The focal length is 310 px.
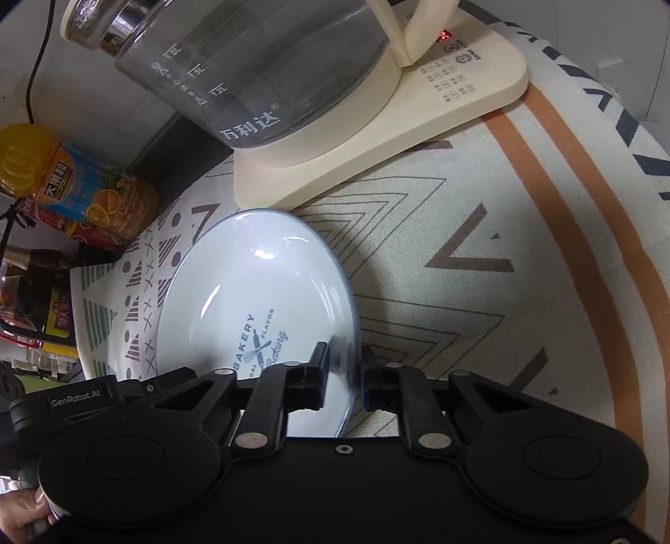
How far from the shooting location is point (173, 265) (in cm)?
27.5

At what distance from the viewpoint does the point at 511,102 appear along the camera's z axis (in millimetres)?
145

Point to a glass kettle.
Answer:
(260, 63)

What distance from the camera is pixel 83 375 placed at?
297 mm

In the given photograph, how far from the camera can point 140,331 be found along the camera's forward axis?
28.2 centimetres

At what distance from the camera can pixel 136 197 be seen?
1.010ft

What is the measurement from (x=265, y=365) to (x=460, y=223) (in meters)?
0.133

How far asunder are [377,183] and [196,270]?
0.433 ft

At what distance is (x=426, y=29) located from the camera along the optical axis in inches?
5.15

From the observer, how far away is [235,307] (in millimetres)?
190

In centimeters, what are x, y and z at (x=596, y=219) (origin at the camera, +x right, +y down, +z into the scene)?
(12.9, -2.9, 11.9)

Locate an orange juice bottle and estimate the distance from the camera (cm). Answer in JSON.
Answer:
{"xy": [84, 188], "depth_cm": 24.6}

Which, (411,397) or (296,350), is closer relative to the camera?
(411,397)

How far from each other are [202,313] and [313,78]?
0.164 metres

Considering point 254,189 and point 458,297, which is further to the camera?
point 254,189

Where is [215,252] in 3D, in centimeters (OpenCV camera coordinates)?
(-8.4, -1.6, 19.1)

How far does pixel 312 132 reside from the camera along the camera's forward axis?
0.160m

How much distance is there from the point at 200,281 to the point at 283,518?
0.187m

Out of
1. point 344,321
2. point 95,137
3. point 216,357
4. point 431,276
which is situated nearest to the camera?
point 344,321
